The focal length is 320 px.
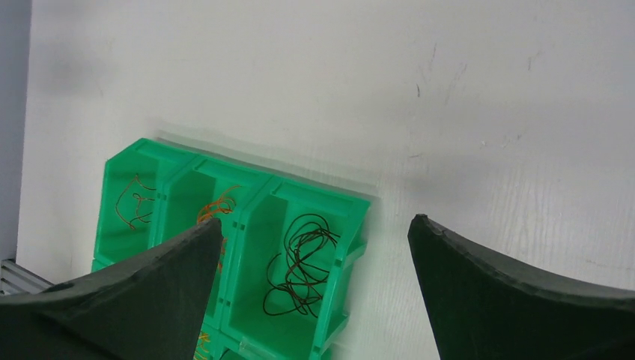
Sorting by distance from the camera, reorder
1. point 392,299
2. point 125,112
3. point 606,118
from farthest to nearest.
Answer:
point 125,112, point 392,299, point 606,118

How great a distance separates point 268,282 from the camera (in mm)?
395

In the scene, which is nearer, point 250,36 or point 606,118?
point 606,118

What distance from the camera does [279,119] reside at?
1.358 ft

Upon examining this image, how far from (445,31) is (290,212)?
26.4 cm

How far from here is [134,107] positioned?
1.749 feet

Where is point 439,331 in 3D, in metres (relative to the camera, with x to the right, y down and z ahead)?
(0.043, 0.053, 0.115)

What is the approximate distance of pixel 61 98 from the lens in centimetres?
62.5

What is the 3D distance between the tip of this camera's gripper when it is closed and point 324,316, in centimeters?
19.1

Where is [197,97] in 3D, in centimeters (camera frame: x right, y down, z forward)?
(-17.8, -12.5, 47.4)

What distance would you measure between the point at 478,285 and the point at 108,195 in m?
0.494

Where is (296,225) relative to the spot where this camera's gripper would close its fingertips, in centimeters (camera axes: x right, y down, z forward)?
(-2.6, 3.5, 25.2)

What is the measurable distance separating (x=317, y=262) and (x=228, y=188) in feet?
0.534

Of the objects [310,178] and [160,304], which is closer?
[160,304]

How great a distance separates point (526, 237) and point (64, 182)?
30.24 inches

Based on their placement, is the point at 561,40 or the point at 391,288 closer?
the point at 561,40

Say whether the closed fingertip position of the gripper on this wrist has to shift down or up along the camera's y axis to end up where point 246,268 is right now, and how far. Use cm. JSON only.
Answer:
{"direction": "down", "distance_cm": 7.7}

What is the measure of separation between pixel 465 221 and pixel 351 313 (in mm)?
167

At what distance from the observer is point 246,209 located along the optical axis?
13.64 inches

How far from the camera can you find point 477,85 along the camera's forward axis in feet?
1.040

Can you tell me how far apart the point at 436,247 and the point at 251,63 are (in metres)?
0.387

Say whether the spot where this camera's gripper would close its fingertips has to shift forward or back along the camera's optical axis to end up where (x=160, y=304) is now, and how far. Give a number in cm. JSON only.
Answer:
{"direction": "back", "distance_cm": 5.9}

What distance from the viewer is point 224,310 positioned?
35.8cm

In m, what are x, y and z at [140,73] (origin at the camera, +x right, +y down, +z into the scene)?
(-0.291, -0.180, 0.526)

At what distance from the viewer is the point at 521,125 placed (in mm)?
302

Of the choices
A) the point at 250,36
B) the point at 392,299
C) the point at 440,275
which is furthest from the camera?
the point at 250,36

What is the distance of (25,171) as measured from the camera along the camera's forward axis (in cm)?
68.9
